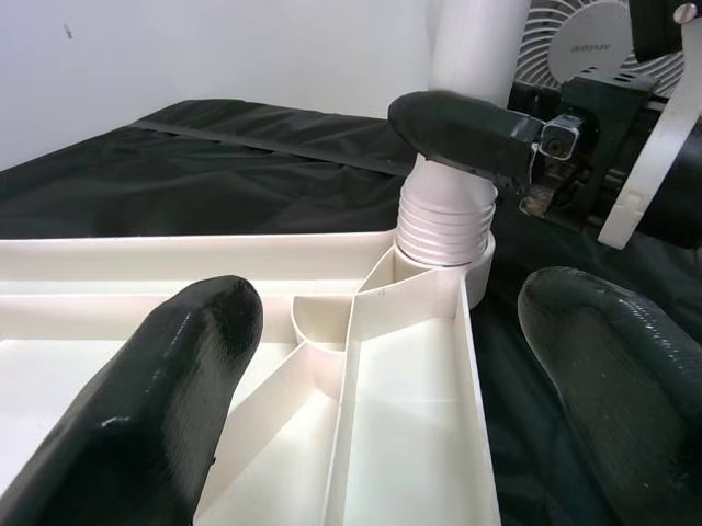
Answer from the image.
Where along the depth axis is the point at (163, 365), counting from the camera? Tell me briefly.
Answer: The point at (163, 365) sits about 62 millimeters away.
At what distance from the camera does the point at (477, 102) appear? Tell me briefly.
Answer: 158 millimeters, roughly.
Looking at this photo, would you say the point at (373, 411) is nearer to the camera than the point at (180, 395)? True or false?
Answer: false
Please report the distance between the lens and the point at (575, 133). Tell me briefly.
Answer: Roughly 139 millimeters from the viewpoint.
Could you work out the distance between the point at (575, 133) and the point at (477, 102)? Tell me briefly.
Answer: ~36 millimeters
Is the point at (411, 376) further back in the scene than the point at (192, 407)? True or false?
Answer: true
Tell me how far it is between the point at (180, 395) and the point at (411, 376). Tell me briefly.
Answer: Straight line: 139 millimeters.
